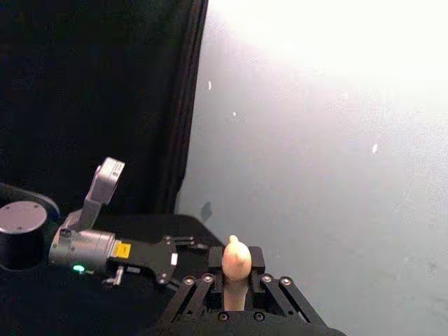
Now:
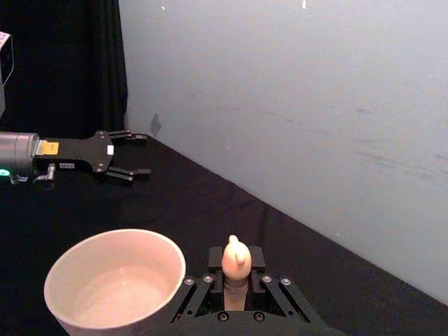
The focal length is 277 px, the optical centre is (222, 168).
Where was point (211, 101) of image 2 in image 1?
[267, 207]
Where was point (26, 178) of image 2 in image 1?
[92, 272]
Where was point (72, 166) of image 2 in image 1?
[138, 270]
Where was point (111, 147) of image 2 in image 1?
[175, 255]
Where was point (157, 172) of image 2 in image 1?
[203, 267]
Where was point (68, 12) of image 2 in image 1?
[152, 104]
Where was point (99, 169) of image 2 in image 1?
[162, 280]
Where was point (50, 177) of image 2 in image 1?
[118, 282]
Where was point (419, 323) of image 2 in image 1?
out of view
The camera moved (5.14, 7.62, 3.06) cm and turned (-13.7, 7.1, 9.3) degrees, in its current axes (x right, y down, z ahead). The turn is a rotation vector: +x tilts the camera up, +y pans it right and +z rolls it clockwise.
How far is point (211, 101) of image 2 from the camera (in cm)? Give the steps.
Match in image 1: (267, 207)
Lens distortion: small
Without the rotation = (267, 207) rotated by (13.7, -7.1, -9.3) degrees = (232, 136)
Parallax in y = 136 − 101 = 35 px
Pixels from centre = 136 − 168 = -32 px
Depth = (focal length × move down − pixels from centre × move ahead) / parallax = (277 × 7.62 − (-32) × 3.06) / 35 = (2110.74 − (-97.92)) / 35 = 2208.66 / 35 = 63.1 cm
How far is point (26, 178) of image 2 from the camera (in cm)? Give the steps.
Match in image 1: (92, 272)
Lens distortion: small
Without the rotation = (92, 272) rotated by (13.7, -7.1, -9.3) degrees = (72, 228)
Parallax in y = 228 − 178 = 50 px
Pixels from centre = 228 − 168 = 60 px
Depth = (focal length × move down − pixels from centre × move ahead) / parallax = (277 × 7.62 − 60 × 3.06) / 50 = (2110.74 − 183.6) / 50 = 1927.14 / 50 = 38.5 cm
